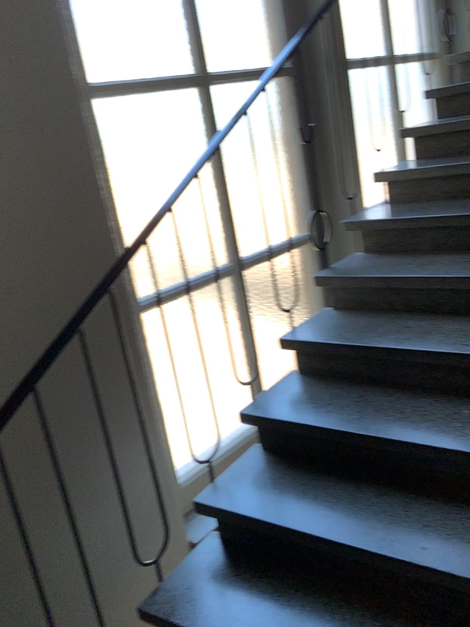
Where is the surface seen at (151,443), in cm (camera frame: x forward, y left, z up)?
(228, 31, -48)

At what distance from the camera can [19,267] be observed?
1841 mm

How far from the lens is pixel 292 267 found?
10.4 feet

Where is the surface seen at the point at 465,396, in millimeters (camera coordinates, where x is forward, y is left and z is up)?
(1988, -735, -266)

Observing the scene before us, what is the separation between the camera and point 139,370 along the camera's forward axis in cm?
220

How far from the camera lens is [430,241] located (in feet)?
8.32

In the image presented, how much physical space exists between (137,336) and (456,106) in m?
2.13

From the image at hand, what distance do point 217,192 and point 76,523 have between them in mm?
1234

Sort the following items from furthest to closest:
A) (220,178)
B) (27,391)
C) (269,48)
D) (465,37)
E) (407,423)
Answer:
(465,37) > (269,48) > (220,178) > (407,423) > (27,391)

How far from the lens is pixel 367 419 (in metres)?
1.97

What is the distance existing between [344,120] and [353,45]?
2.92 feet

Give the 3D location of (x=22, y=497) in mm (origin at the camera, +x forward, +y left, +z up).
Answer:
(1912, 662, -572)

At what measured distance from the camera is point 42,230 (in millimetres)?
1888

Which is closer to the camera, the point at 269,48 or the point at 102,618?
the point at 102,618

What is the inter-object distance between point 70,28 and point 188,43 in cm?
78

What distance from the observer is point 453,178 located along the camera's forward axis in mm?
2815

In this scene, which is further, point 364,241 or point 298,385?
point 364,241

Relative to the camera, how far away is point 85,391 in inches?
80.9

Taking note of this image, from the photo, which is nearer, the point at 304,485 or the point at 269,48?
the point at 304,485

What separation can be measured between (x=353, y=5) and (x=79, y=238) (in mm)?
2562

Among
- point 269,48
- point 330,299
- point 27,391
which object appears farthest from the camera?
point 269,48

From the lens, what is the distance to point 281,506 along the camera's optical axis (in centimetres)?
188

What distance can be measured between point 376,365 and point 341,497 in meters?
0.51
